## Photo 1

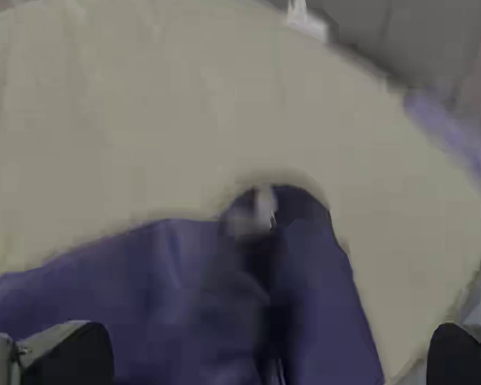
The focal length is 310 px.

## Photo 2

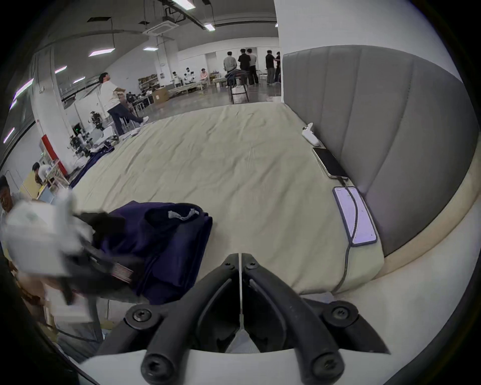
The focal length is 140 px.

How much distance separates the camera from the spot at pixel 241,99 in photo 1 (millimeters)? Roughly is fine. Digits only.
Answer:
350
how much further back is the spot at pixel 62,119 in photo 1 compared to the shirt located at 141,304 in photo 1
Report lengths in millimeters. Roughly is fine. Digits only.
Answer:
118
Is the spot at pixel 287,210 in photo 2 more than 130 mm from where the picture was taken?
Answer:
yes
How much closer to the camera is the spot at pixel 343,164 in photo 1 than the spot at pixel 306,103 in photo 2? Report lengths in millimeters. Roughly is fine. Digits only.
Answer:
231
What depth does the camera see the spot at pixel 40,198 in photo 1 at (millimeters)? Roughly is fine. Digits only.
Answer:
246
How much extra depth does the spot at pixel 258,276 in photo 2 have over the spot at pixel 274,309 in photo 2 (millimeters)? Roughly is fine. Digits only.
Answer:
22
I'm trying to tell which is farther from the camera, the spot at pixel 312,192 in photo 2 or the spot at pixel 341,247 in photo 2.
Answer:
spot at pixel 312,192 in photo 2
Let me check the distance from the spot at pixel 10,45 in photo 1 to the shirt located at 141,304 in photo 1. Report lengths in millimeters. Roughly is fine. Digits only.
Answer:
553
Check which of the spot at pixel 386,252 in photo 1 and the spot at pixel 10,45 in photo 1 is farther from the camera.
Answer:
spot at pixel 10,45 in photo 1
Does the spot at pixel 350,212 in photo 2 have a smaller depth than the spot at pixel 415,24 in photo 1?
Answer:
yes
